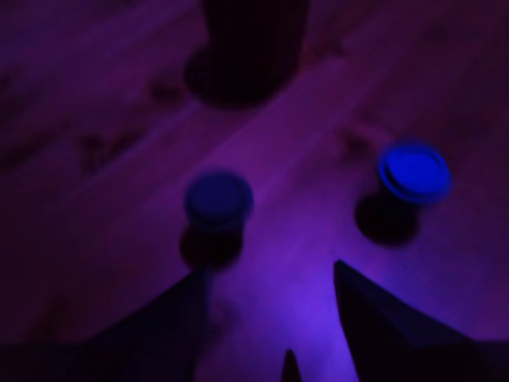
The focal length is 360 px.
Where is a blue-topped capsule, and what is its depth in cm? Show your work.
Location: (414, 170)
Edge pixels: (378, 172), (449, 172)
Span in pixels = 449 - 378 = 71 px
Physical span: about 3.7 cm
Distance = focal length * physical span / span in pixels = 360 * 3.7 / 71 = 18.8 cm
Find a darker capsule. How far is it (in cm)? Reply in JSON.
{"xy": [219, 200], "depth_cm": 18.4}
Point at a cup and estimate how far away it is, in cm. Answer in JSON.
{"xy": [250, 48], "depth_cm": 24.6}
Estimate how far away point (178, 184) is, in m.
0.239
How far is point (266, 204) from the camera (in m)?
0.230
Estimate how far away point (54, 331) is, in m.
0.191
